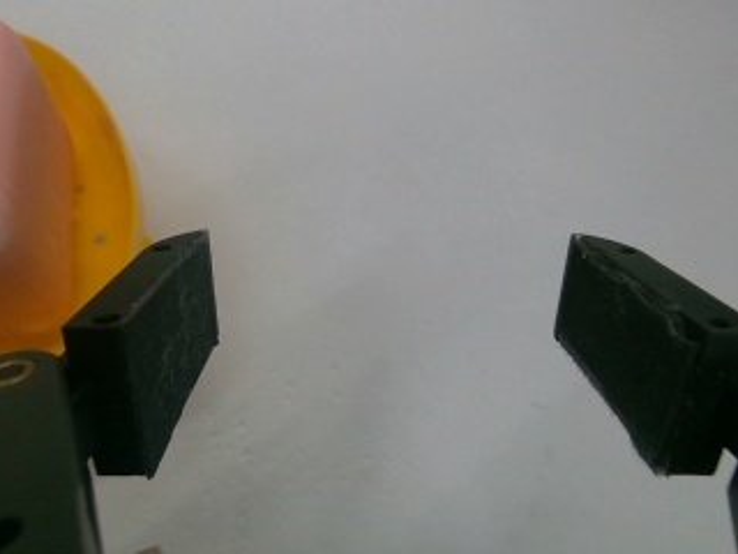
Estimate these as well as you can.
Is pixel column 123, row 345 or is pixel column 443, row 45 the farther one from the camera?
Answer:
pixel column 443, row 45
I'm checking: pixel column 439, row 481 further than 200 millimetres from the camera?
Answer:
no
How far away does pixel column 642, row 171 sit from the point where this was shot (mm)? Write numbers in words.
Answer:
two hundred fifty-nine millimetres
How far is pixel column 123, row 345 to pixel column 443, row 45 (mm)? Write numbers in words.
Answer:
two hundred sixty-six millimetres
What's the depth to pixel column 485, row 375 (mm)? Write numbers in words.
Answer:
one hundred eighty-nine millimetres
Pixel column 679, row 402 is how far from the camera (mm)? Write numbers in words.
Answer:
seventy-six millimetres
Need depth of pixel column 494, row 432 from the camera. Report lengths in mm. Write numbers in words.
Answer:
one hundred seventy-nine millimetres
